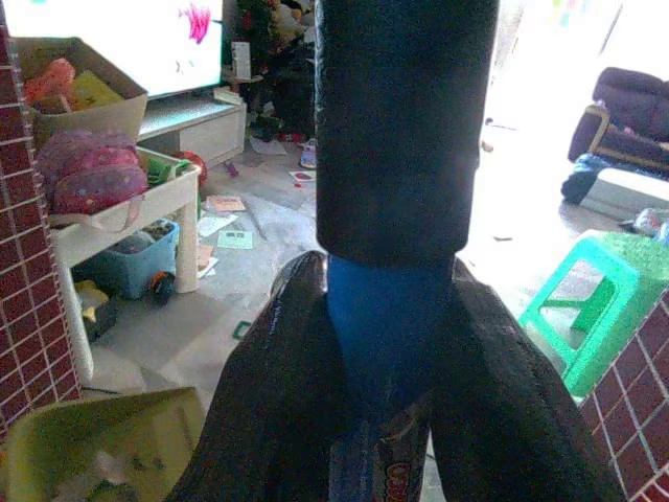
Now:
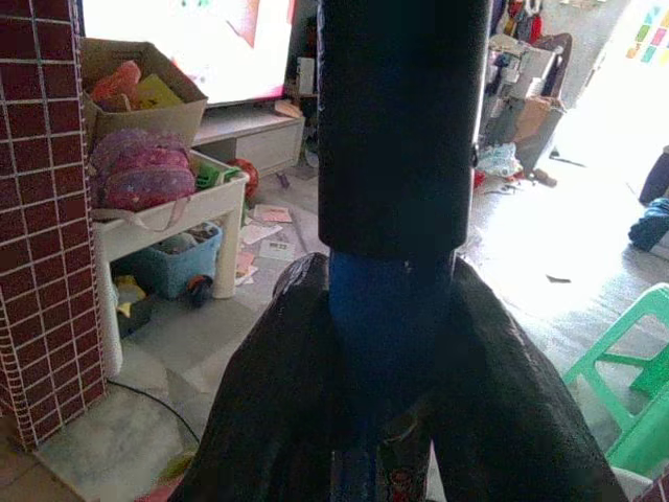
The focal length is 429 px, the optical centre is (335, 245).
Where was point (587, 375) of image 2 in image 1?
[535, 321]
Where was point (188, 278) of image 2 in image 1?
[150, 276]
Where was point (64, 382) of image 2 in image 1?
[39, 393]
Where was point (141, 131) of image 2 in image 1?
[85, 131]
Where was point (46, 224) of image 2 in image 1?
[2, 235]
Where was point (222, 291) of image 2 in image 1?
[185, 285]
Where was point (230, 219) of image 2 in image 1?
[186, 213]
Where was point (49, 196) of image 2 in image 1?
[3, 206]
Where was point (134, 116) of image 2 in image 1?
[74, 116]
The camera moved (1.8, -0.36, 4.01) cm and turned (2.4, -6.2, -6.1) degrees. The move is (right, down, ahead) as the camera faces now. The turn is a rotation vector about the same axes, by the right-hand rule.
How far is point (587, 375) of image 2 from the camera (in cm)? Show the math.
Same point in image 1: (535, 321)
Lens distortion: small
With the camera's turn undone = (535, 321) rotated by (-2.4, 6.2, 6.1) degrees = (586, 370)
Shift in y = 370 - 375 = -5 px, too small to triangulate
Depth by eye: about 114.7 cm
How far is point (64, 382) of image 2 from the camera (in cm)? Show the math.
Same point in image 1: (39, 393)
Lens distortion: small
With the camera's turn undone = (39, 393) rotated by (-2.4, 6.2, 6.1) degrees = (86, 374)
Shift in x = 86 - 64 = 22 px
Pixels from centre = 86 - 335 = -249 px
Depth = (focal length * move right - pixels from centre * move ahead) / shift = (429 * 1.8 - (-249) * 4.01) / 22 = (772.2 - (-998.49)) / 22 = 1770.69 / 22 = 80.5 cm
